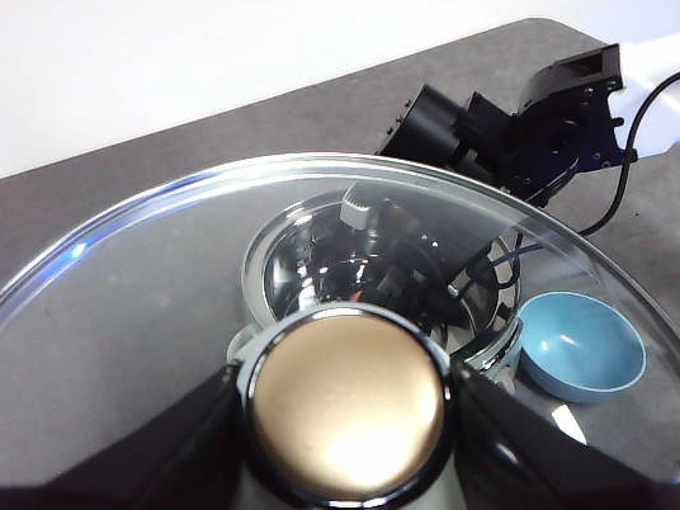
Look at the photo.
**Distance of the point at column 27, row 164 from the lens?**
Around 82.1 cm.

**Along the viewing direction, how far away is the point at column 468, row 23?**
Around 110.4 cm.

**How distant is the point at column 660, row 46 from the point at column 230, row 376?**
Around 35.6 cm.

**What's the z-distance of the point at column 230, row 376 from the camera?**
Around 11.8 cm.

